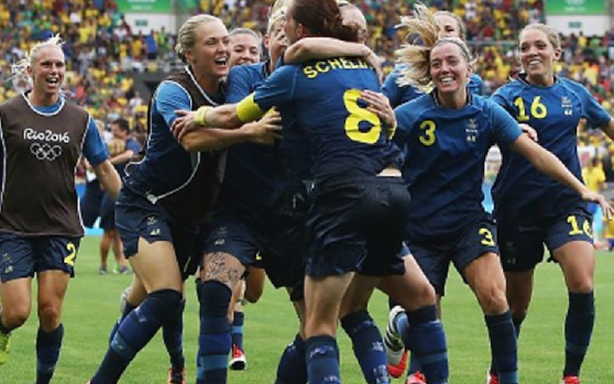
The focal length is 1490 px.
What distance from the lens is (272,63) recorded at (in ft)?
27.9

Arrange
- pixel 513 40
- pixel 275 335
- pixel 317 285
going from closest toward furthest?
pixel 317 285 → pixel 275 335 → pixel 513 40

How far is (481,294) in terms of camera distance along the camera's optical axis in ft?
27.9

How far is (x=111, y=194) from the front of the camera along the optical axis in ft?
32.0

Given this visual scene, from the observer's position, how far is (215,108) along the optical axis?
7.62 m

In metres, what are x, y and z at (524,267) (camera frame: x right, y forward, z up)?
(1.40, 9.58, -0.49)

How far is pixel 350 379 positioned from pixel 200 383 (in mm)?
2757

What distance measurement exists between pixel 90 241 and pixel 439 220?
23774mm

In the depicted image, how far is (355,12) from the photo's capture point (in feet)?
27.5

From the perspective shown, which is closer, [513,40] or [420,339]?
[420,339]

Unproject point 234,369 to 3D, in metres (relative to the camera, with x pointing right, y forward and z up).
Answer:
(-0.55, 11.34, -1.35)

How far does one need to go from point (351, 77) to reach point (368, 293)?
128 centimetres

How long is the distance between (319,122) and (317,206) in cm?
40

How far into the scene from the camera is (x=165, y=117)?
7.95 meters

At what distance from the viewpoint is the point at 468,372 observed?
11.2 meters

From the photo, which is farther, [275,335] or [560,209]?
[275,335]

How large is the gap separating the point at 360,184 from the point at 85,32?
4301 cm

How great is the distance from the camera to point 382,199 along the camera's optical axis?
23.3ft

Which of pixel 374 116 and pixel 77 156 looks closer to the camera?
pixel 374 116

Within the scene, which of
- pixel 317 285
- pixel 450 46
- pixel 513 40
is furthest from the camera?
pixel 513 40

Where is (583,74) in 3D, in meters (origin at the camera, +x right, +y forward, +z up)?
(9.07, 48.68, 3.86)

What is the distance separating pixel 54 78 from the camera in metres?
9.71

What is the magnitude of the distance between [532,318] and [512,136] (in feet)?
24.9
